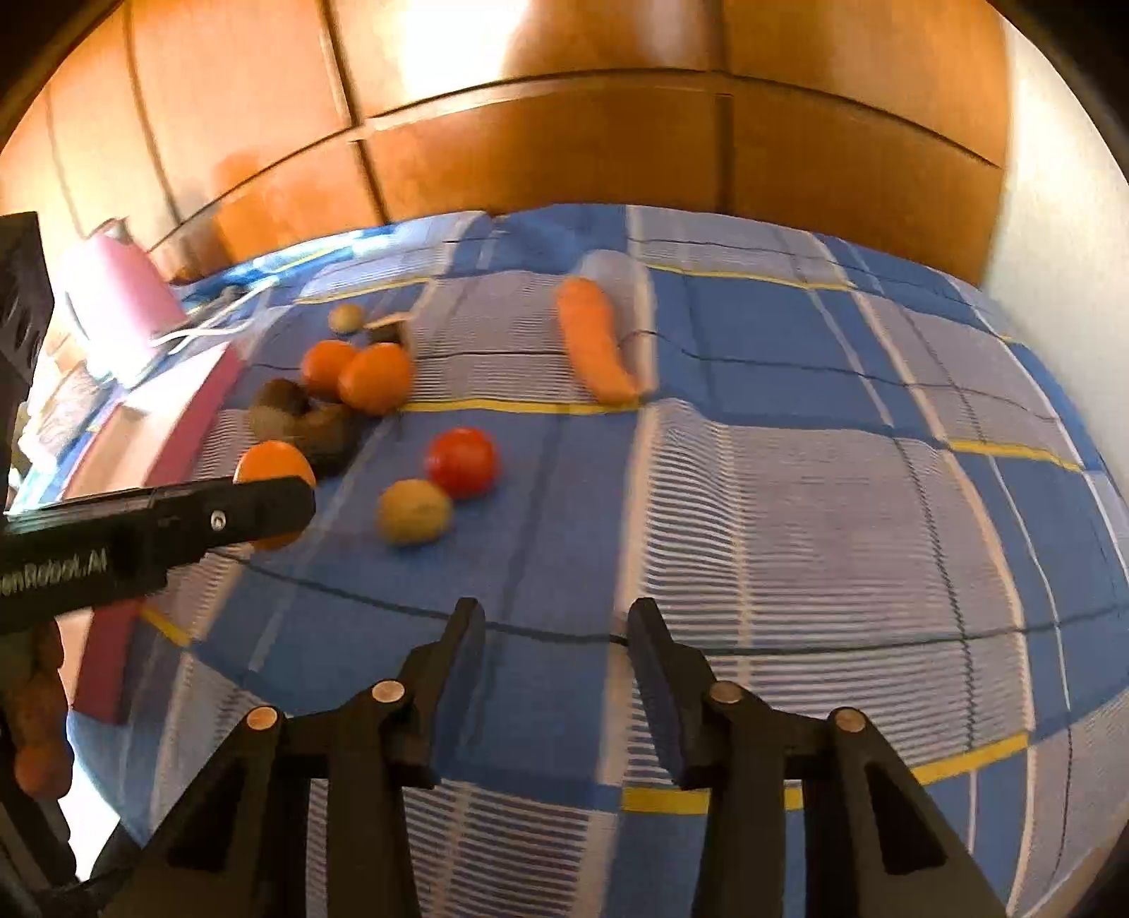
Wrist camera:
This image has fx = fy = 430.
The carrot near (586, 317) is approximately 26 millimeters in width.
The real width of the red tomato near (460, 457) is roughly 28 millimeters.
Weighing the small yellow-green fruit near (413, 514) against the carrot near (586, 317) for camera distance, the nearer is the small yellow-green fruit.
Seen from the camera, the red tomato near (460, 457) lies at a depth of 163 millimeters.
